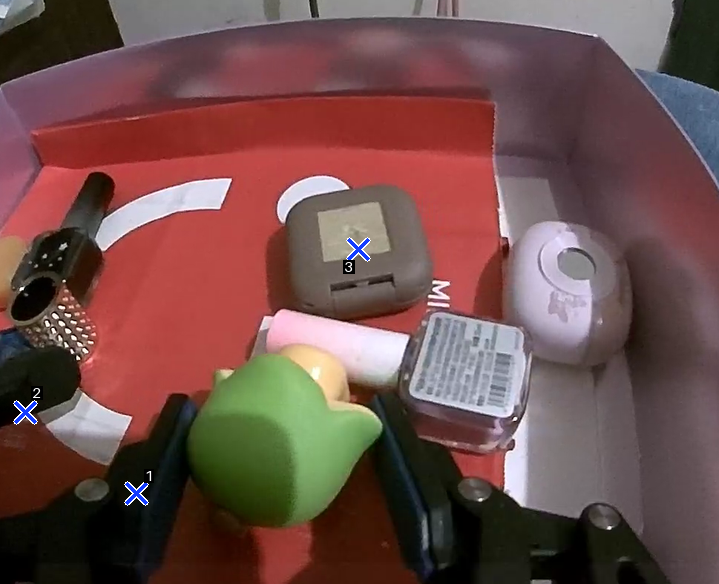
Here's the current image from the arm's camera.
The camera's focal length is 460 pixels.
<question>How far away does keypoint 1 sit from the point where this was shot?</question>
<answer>7.1cm</answer>
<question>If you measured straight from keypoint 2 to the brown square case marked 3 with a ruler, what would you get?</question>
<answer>11.5cm</answer>
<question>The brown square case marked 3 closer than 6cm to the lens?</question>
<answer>No</answer>
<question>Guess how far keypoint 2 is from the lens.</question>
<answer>9.9cm</answer>
